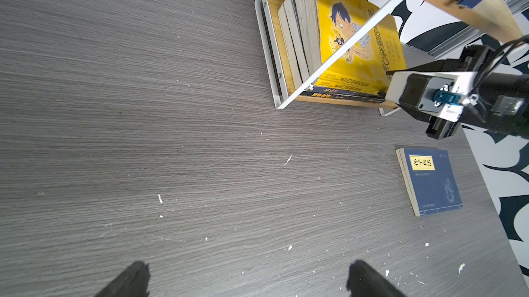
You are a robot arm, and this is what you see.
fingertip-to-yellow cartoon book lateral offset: 130 millimeters to the right
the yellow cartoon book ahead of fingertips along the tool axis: 296 millimeters
